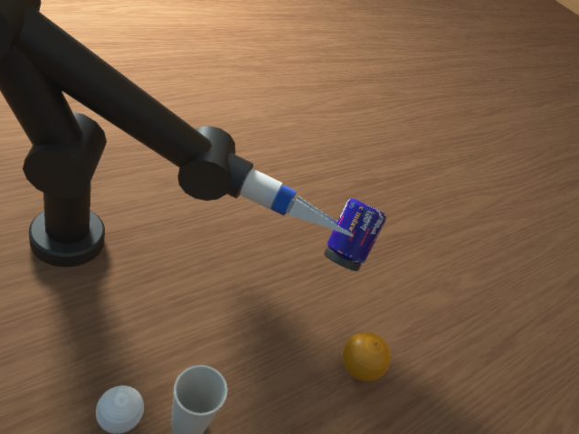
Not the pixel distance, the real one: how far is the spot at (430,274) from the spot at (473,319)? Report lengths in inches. The spot at (473,319) lies at a distance from the spot at (430,274) of about 5.1 inches.
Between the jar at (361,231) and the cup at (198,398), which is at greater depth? Between the jar at (361,231) and the cup at (198,398), the greater distance from the camera belongs to the jar.
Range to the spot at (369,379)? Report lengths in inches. The camera sees the spot at (369,379) at a depth of 32.9 inches.
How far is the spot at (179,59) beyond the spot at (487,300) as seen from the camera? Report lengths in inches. With the spot at (487,300) set to zero depth, the spot at (179,59) sits at 12.6 inches.
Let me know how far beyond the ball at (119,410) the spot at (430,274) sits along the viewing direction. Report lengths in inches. The range offset of the spot at (430,274) beyond the ball at (119,410) is 16.8 inches.
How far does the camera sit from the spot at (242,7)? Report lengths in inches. The depth at the spot at (242,7) is 69.2 inches.
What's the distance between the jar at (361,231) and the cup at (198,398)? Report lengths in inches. The vector from the jar at (361,231) to the cup at (198,398) has a length of 14.1 inches.
